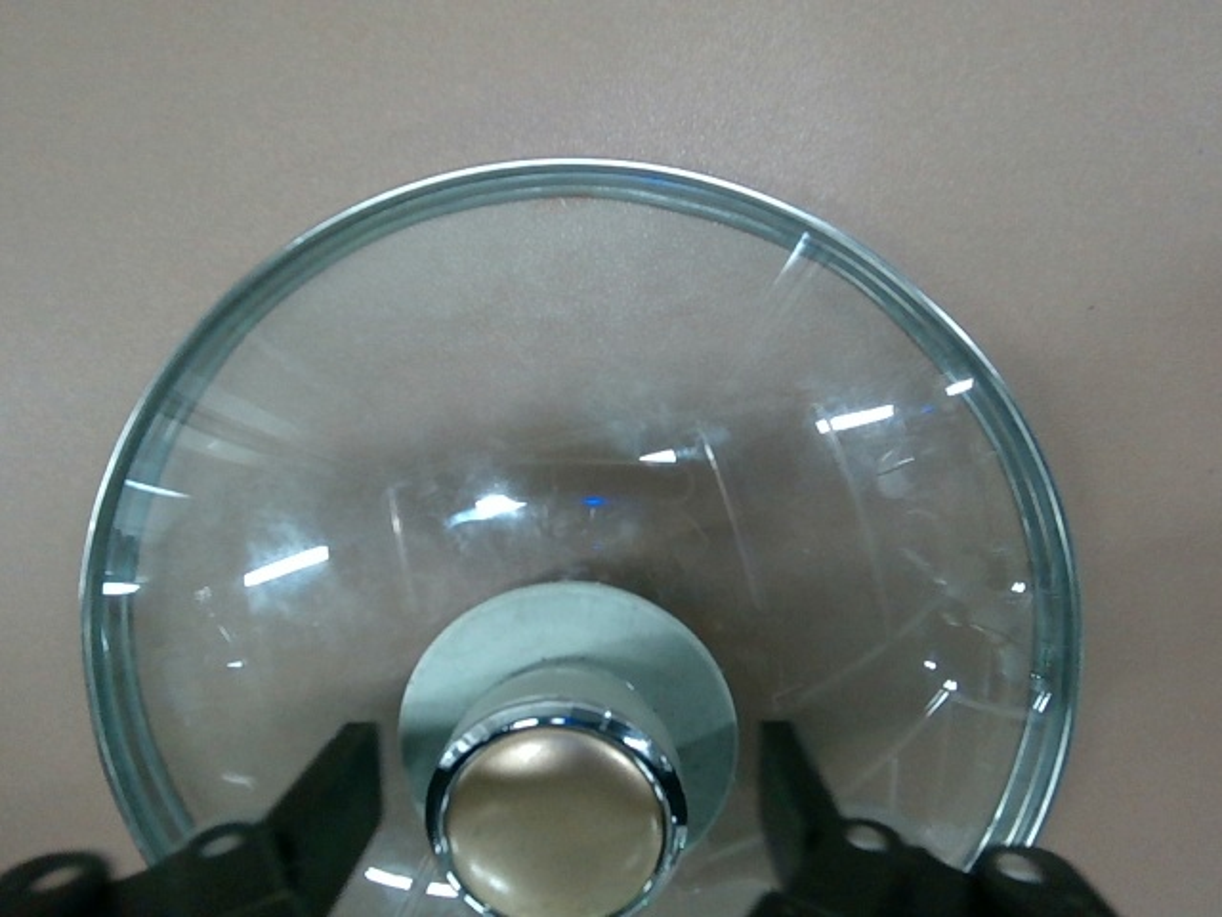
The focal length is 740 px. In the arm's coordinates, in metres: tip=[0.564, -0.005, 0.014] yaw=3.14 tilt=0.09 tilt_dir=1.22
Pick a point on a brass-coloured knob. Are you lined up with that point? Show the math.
Brass-coloured knob: at (554, 822)
Where the gripper would land: (570, 746)
Offset right in the picture ≈ 0.002 m
Offset up in the picture ≈ 0.012 m (measured in the arm's xy plane; from this camera angle, the point appears below the landing spot)
Picture right, in the arm's axes = (cos(yaw), sin(yaw)) = (cos(3.14), sin(3.14)) = (-1.000, 0.002)
Picture up, in the arm's axes = (-sin(yaw), cos(yaw)) = (-0.002, -1.000)
Move = offset right * picture right + offset up * picture up = 0.002 * (-1.000, 0.002) + 0.012 * (-0.002, -1.000) = (-0.002, -0.012) m
New position = tip + move = (0.564, -0.005) + (-0.002, -0.012) = (0.562, -0.017) m
Distance to move = sqrt((-0.002)^2 + (-0.012)^2) = 0.012 m
Lined up (within 0.02 m)? 0.012 < 0.02, so yes
